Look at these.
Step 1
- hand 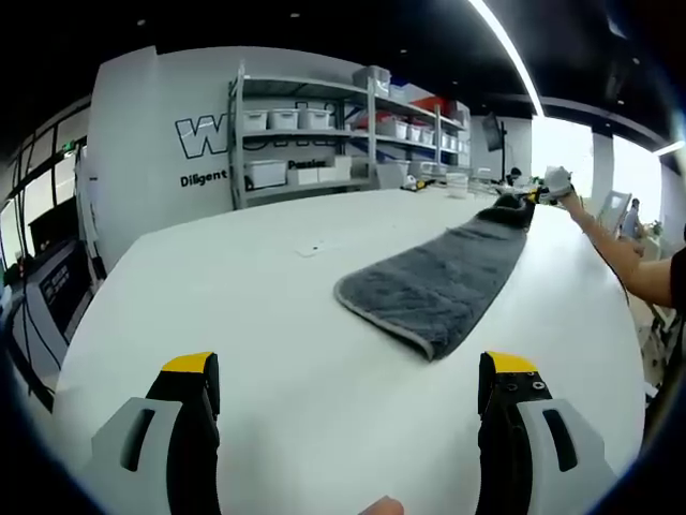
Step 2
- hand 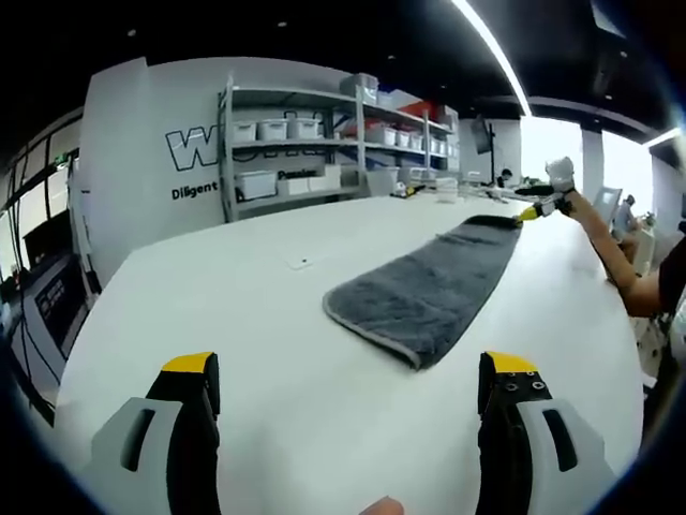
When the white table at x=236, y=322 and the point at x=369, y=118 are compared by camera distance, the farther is the point at x=369, y=118.
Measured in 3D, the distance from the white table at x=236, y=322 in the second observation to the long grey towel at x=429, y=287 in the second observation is 0.26 m.
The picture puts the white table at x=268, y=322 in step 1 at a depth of 0.23 m.
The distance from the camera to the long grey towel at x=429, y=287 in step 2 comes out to 0.30 m.
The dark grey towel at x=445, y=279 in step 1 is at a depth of 0.30 m.
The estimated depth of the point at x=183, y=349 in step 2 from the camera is 0.19 m.
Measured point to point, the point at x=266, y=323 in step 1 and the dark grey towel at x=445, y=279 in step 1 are 0.24 m apart.
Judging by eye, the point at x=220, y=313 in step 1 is 0.24 m from the camera.
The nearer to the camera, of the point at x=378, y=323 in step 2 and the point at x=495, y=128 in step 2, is the point at x=378, y=323 in step 2.
